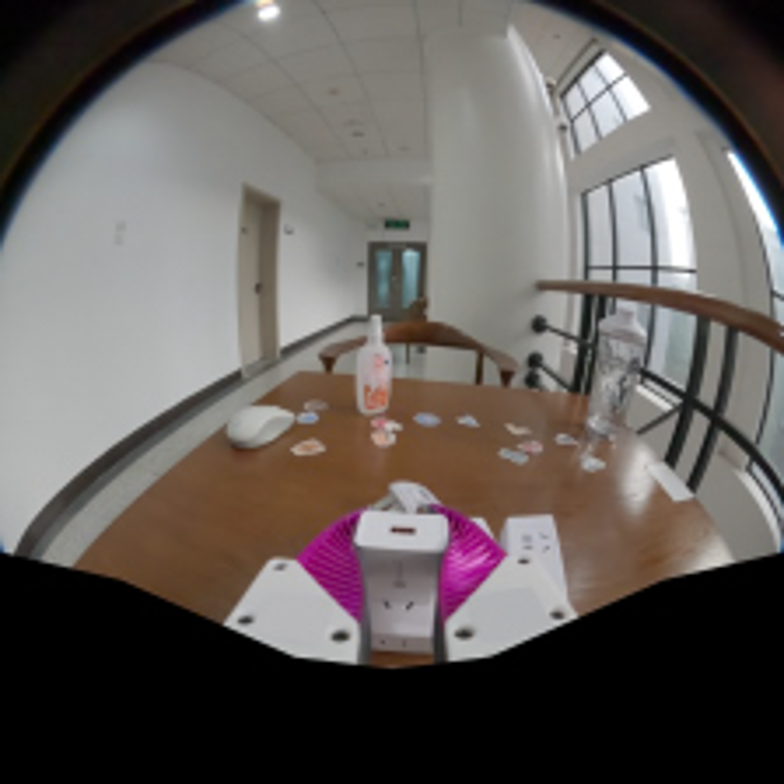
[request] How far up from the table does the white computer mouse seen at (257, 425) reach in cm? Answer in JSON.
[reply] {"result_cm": 3.8}
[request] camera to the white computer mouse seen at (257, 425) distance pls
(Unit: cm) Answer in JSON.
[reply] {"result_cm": 36.1}
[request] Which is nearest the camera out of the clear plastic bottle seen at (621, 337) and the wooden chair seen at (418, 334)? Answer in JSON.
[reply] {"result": "clear plastic bottle"}
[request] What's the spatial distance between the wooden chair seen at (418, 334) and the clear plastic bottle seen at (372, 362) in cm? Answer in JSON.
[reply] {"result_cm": 74.5}
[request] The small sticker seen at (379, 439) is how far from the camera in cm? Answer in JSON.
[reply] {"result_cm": 40.5}
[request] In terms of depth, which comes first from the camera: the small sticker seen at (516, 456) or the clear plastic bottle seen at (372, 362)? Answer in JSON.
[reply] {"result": "small sticker"}
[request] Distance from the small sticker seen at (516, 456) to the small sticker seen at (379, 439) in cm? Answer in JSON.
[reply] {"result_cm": 18.2}
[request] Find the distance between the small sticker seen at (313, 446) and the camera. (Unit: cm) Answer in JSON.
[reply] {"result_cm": 38.1}
